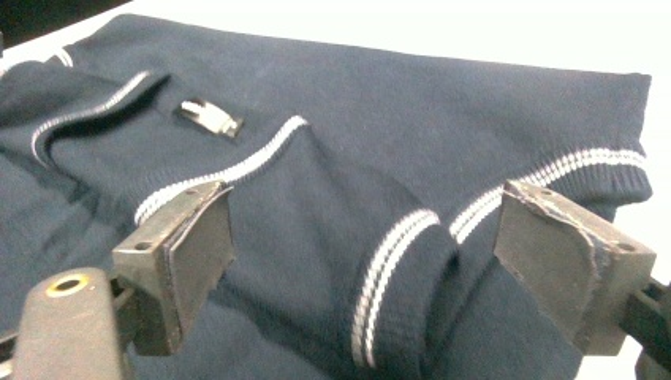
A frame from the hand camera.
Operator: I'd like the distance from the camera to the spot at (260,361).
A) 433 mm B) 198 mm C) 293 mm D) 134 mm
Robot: D)
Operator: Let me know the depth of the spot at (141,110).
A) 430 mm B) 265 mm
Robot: B)
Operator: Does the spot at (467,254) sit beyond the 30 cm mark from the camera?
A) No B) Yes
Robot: A)
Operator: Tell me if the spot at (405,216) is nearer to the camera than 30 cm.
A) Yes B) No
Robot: A)
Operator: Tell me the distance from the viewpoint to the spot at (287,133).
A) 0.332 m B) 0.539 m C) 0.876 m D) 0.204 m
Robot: D)
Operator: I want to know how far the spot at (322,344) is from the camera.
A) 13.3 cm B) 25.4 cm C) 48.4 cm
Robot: A)
